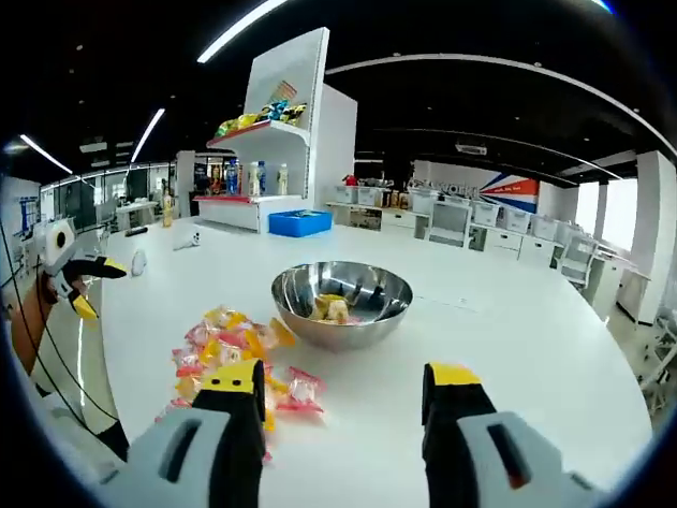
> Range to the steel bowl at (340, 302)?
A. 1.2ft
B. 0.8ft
A
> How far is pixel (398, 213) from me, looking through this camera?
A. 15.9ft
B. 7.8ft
B
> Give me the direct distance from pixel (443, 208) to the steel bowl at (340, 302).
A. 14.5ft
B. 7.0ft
B
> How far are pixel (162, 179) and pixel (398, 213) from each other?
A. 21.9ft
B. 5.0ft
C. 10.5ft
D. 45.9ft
A
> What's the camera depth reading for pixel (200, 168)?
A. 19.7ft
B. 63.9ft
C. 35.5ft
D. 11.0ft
A
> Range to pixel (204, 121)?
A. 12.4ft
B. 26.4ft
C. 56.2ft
A
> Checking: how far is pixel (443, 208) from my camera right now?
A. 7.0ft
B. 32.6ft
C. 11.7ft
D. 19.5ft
A
